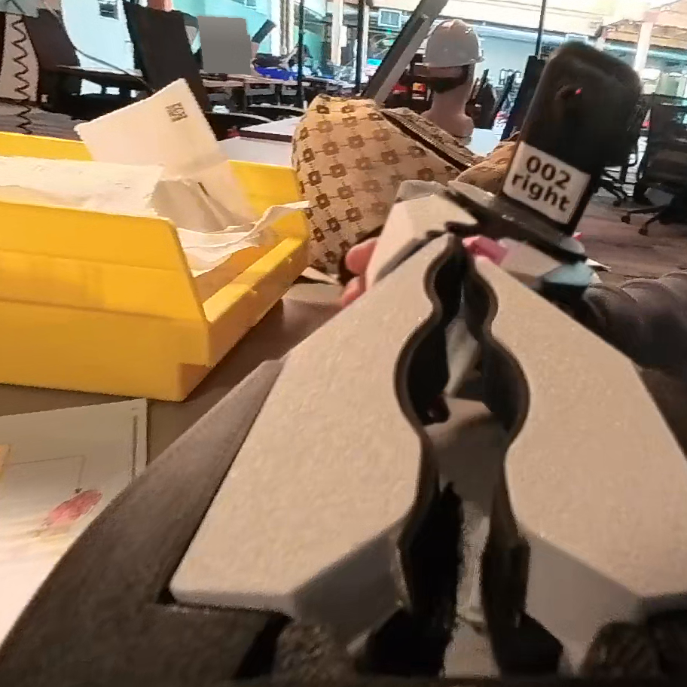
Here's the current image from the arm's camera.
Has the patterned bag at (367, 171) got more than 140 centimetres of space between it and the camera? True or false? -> False.
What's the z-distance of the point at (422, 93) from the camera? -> 237.1 centimetres.
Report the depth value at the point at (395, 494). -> 7.6 centimetres.
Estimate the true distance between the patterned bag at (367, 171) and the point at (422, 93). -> 200.7 centimetres.
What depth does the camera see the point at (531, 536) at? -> 6.8 centimetres.
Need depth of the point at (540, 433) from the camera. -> 8.1 centimetres.
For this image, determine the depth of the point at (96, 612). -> 7.0 centimetres.
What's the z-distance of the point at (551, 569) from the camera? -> 6.7 centimetres.
